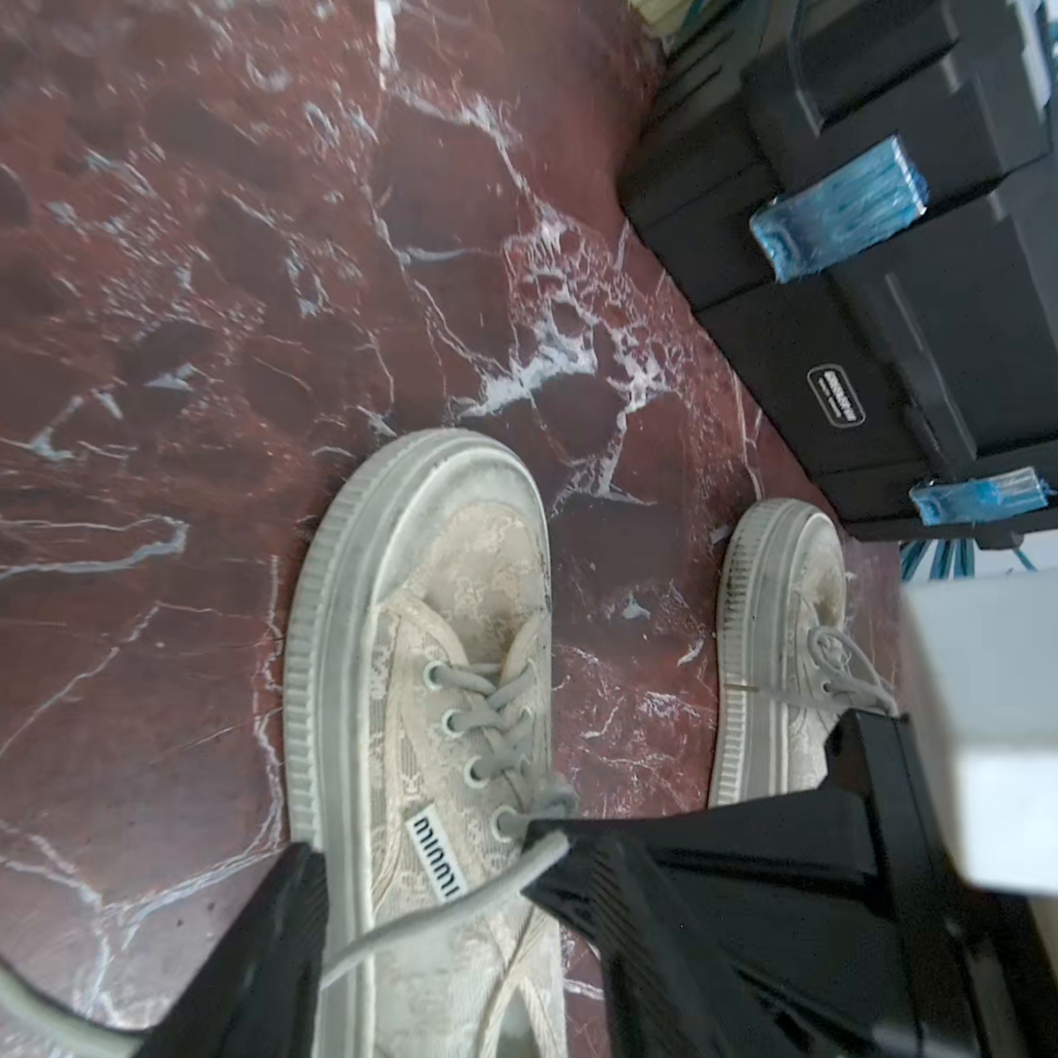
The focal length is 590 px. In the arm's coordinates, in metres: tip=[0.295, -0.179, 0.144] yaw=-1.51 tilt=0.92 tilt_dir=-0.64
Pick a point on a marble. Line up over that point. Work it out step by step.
Marble: at (52, 273)
Going straight down, the gripper lands at: (202, 753)
Offset right in the picture: about -0.055 m
Offset up in the picture: about 0.138 m
Picture right, in the arm's axes = (cos(yaw), sin(yaw)) = (cos(-1.51), sin(-1.51)) = (0.061, -0.998)
Picture up, in the arm's axes = (-sin(yaw), cos(yaw)) = (0.998, 0.061)
Move = offset right * picture right + offset up * picture up = -0.055 * (0.061, -0.998) + 0.138 * (0.998, 0.061) = (0.134, 0.063) m
Target = tip + move = (0.295, -0.179) + (0.134, 0.063) = (0.429, -0.116) m
Length of the move = sqrt(0.134^2 + 0.063^2) = 0.148 m
Lined up already (within 0.02 m)? 0.148 >= 0.02, so no
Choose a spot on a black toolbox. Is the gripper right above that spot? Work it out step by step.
Black toolbox: at (934, 361)
Going straight down, the gripper lands at: (202, 753)
Offset right in the picture: about 0.385 m
Offset up in the picture: about 0.194 m
Picture right, in the arm's axes = (cos(yaw), sin(yaw)) = (cos(-1.51), sin(-1.51)) = (0.061, -0.998)
Picture up, in the arm's axes = (-sin(yaw), cos(yaw)) = (0.998, 0.061)
Move = offset right * picture right + offset up * picture up = 0.385 * (0.061, -0.998) + 0.194 * (0.998, 0.061) = (0.217, -0.372) m
Target = tip + move = (0.295, -0.179) + (0.217, -0.372) = (0.512, -0.551) m
Length of the move = sqrt(0.217^2 + (-0.372)^2) = 0.431 m
Lined up (within 0.02 m)? 0.431 >= 0.02, so no
